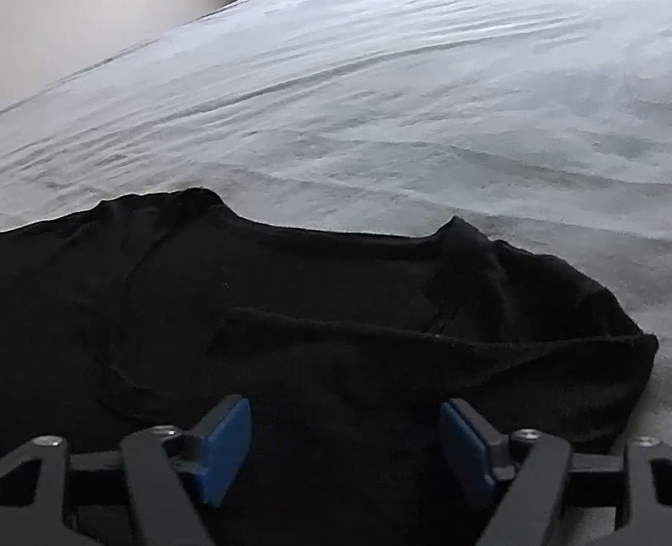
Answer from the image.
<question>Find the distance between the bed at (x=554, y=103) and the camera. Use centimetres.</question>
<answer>36.1 centimetres or so.</answer>
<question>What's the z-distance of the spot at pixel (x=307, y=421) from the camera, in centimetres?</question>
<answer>It's 16.6 centimetres away.</answer>
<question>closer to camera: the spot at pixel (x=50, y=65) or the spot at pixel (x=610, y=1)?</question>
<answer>The spot at pixel (x=610, y=1).</answer>
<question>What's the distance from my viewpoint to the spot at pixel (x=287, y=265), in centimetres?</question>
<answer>It's roughly 25.3 centimetres from the lens.</answer>
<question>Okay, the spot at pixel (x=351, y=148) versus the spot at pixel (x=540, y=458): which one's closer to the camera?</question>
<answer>That's the spot at pixel (x=540, y=458).</answer>
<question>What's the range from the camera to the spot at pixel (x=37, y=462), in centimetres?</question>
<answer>About 7.7 centimetres from the camera.</answer>
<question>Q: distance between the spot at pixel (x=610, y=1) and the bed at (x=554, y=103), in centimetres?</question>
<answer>Approximately 51.0 centimetres.</answer>
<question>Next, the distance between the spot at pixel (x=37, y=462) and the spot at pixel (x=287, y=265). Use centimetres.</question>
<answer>Around 18.2 centimetres.</answer>
